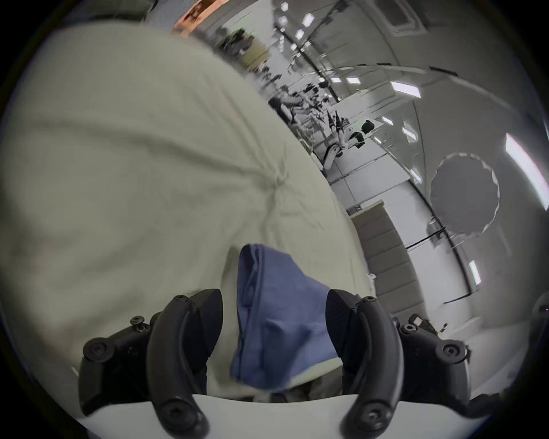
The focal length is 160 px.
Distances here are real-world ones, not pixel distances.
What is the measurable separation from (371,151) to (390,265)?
11.136 ft

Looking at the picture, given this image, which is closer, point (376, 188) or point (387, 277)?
point (387, 277)

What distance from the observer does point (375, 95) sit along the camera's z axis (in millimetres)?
3975

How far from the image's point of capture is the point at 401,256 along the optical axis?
967mm

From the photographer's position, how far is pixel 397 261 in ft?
3.190

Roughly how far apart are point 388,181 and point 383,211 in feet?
6.175

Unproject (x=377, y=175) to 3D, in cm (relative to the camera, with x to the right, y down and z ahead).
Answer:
(210.3, -91.3, 281.4)

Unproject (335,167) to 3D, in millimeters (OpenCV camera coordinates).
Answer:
(1546, -1351, 3823)

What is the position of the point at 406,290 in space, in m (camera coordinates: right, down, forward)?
(0.915, 0.486, 0.814)

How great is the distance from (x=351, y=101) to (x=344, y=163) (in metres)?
3.008

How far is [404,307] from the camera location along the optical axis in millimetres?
757

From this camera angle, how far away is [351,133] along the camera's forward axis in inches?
88.41

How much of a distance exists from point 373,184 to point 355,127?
1.172 meters

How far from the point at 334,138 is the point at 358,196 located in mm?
1214

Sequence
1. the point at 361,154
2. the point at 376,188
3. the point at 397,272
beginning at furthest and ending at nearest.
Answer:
1. the point at 361,154
2. the point at 376,188
3. the point at 397,272

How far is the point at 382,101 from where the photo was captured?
4.043 metres

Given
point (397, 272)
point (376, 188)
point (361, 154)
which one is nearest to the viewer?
point (397, 272)

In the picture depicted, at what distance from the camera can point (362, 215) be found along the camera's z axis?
140.3 cm

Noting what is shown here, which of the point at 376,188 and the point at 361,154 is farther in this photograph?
the point at 361,154

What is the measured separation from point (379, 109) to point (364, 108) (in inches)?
25.03

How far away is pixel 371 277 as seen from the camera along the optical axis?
0.933 meters

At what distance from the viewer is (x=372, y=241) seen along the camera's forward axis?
119.2cm
